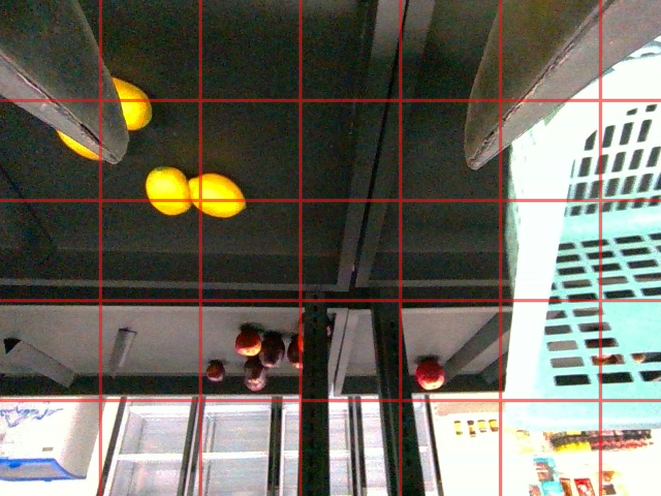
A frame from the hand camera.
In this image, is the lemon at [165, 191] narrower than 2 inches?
nope
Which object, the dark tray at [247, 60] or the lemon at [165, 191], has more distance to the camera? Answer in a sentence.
It would be the lemon.
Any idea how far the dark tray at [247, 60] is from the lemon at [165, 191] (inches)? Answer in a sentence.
I'd say 10 inches.
